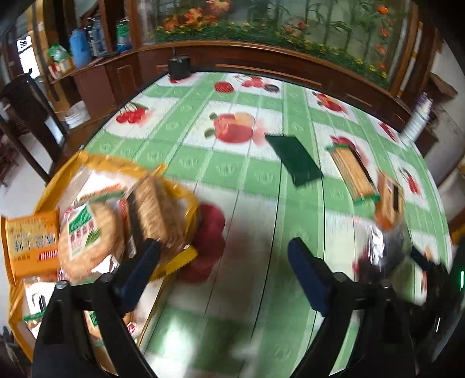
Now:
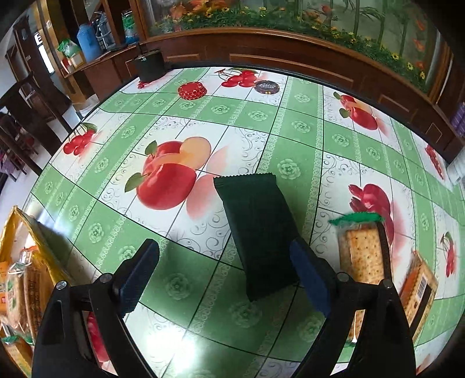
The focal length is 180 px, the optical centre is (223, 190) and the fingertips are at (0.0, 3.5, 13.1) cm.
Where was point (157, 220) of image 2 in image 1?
[237, 150]
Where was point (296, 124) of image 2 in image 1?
[294, 108]
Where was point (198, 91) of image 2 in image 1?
[229, 87]
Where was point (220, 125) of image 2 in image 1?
[253, 107]
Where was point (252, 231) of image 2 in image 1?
[292, 154]
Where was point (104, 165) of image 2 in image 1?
[175, 126]
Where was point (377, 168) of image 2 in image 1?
[343, 130]
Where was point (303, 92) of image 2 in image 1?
[293, 91]
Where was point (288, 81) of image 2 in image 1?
[282, 84]
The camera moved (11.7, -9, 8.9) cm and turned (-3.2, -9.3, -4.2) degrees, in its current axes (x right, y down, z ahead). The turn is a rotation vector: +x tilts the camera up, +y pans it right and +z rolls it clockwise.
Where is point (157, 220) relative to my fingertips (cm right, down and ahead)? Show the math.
Same point in image 1: (237, 150)
Lens distortion: small
With the camera's turn undone = (237, 150) rotated by (3.2, 9.3, 4.2) degrees = (271, 140)
Disparity in x = 271 - 157 = 114 px
Pixels from centre = 271 - 223 = 48 px
Depth = (focal length * move right - pixels from centre * move ahead) / disparity = (180 * 11.7 - 48 * 8.9) / 114 = (2106 - 427.2) / 114 = 1678.8 / 114 = 14.7 cm
Right of the camera ~ -5.8 cm
Down from the camera ~ 2.5 cm
From the fingertips = (right, down, depth) - fingertips = (-5.8, 2.5, 14.7) - (0.0, 3.5, 13.1) = (-5.8, -1.0, 1.6) cm
Between the fingers? no
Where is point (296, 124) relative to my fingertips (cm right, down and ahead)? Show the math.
Same point in image 1: (294, 108)
Lens distortion: too large to triangulate
Depth ~ 18.3 cm
Right of the camera ~ 8.2 cm
Down from the camera ~ -7.5 cm
From the fingertips = (right, down, depth) - fingertips = (8.2, -7.5, 18.3) - (0.0, 3.5, 13.1) = (8.2, -11.0, 5.2) cm
Between the fingers? no
